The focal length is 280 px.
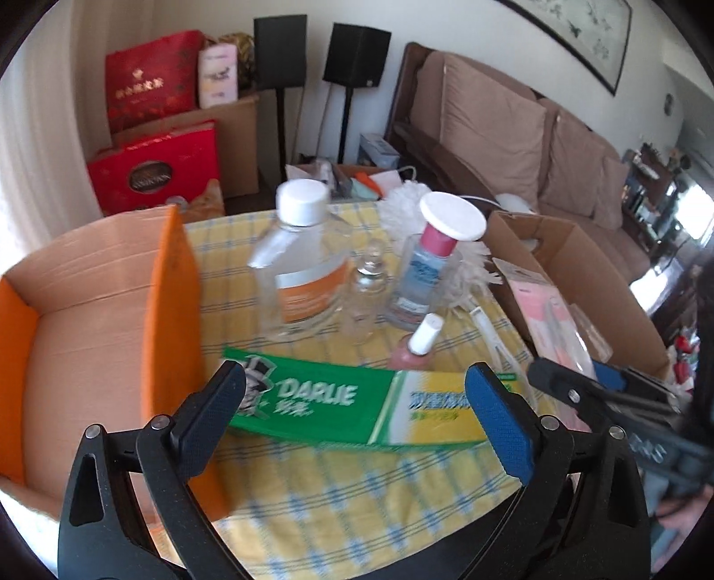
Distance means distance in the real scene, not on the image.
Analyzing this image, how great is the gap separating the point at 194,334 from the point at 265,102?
32.93 inches

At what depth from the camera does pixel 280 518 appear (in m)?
0.148

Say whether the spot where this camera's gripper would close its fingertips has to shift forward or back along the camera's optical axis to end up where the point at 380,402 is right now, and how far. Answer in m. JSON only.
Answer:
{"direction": "forward", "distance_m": 0.038}

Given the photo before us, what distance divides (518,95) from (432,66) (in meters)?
0.382

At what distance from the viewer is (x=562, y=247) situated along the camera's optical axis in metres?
0.446

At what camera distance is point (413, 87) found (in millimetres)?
835

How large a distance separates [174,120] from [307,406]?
0.652 m

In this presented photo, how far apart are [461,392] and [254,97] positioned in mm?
718

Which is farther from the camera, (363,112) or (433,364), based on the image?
(363,112)

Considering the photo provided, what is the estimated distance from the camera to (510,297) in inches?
11.82

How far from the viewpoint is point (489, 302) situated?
314mm

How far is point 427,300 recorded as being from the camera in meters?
0.239

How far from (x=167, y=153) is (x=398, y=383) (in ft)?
1.964

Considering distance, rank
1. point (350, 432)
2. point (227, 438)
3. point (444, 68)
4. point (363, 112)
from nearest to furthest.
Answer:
point (350, 432), point (227, 438), point (444, 68), point (363, 112)

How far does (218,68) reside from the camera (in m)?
0.438

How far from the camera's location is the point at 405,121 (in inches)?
36.46

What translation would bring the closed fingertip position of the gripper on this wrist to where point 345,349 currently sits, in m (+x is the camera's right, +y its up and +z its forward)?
(-0.007, -0.017, 0.121)

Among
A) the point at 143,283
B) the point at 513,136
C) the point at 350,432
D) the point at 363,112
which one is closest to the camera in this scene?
the point at 350,432

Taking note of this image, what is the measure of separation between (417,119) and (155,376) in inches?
42.02

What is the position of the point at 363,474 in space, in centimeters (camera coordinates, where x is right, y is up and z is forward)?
(0.8, -13.8, 18.0)

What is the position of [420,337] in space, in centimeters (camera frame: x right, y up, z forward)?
(4.8, -3.3, 19.3)

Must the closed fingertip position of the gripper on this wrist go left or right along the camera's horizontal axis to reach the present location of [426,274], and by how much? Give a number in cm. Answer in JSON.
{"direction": "right", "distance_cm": 5.8}

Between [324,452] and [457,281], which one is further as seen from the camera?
[457,281]

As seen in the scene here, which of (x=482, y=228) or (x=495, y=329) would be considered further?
(x=495, y=329)

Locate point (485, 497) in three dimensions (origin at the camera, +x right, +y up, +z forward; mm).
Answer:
(111, -171, 167)

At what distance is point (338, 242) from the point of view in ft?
0.593

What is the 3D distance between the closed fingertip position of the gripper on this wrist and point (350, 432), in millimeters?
57
